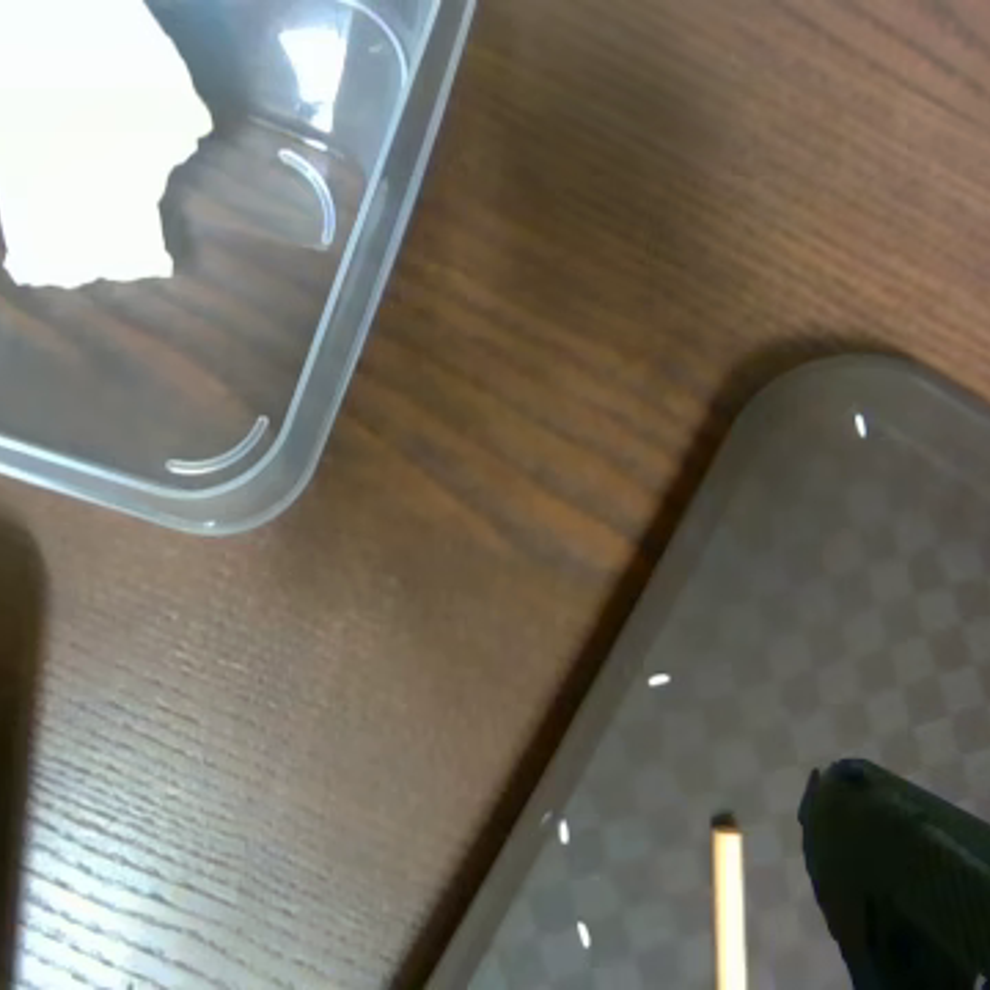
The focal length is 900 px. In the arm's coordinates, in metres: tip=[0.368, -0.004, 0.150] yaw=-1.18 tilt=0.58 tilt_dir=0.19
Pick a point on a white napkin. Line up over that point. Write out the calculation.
White napkin: at (64, 72)
Where the gripper would land: (310, 678)
Offset right in the image ~ -0.065 m
Offset up in the image ~ 0.151 m
Image right, in the arm's axes = (cos(yaw), sin(yaw)) = (cos(-1.18), sin(-1.18)) = (0.381, -0.925)
Image up, in the arm's axes = (-sin(yaw), cos(yaw)) = (0.925, 0.381)
Move = offset right * image right + offset up * image up = -0.065 * (0.381, -0.925) + 0.151 * (0.925, 0.381) = (0.115, 0.118) m
Goal = tip + move = (0.368, -0.004) + (0.115, 0.118) = (0.483, 0.114) m
Length of the move = sqrt(0.115**2 + 0.118**2) = 0.165 m
Lined up already (within 0.02 m)? 0.165 >= 0.02, so no
